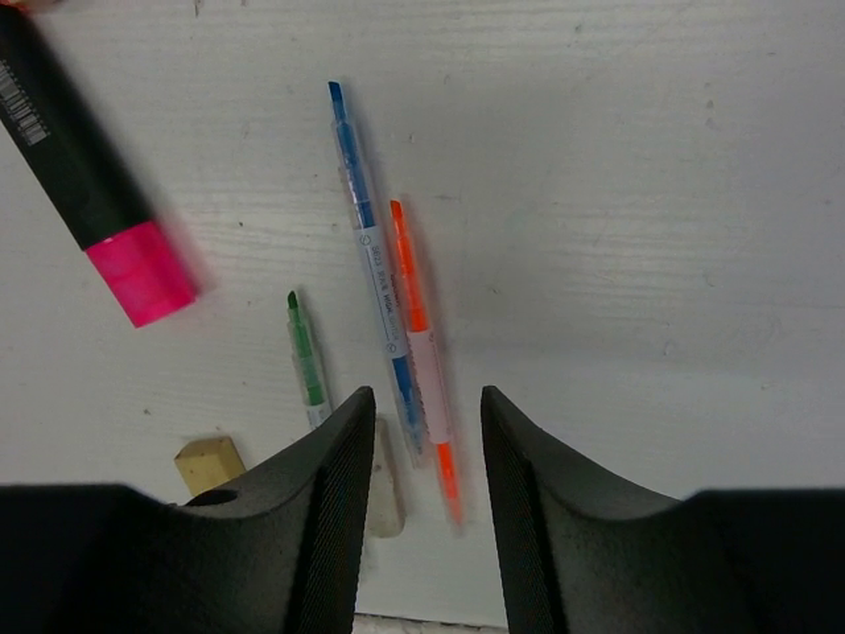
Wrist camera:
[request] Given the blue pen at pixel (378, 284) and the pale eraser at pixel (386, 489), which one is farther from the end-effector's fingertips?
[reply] the pale eraser
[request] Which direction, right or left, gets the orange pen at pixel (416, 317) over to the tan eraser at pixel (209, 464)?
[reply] left
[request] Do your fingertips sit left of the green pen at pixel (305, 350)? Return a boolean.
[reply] false
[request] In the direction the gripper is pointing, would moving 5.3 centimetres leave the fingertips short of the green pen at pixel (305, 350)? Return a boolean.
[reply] false
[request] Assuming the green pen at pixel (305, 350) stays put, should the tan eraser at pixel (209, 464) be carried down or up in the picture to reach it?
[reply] up
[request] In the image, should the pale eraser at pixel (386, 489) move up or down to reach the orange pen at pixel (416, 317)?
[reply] up
